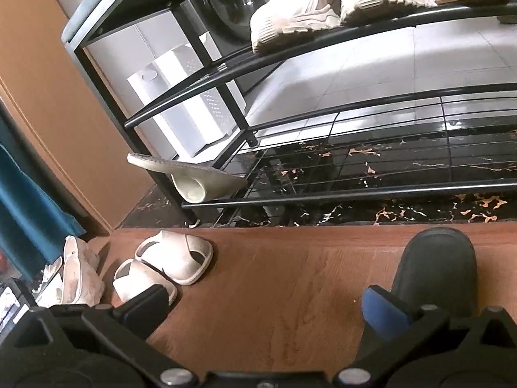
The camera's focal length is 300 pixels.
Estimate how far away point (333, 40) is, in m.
0.260
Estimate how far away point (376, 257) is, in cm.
36.4
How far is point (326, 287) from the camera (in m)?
0.368
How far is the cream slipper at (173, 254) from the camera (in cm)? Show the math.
Physical size ≈ 7.8 cm
Edge pixels: (163, 272), (186, 234)
Apparent size = √((186 − 163)² + (272 − 234)²) = 44 px
Depth = focal length × physical size ÷ apparent size = 300 × 7.8 ÷ 44 = 53.2 cm
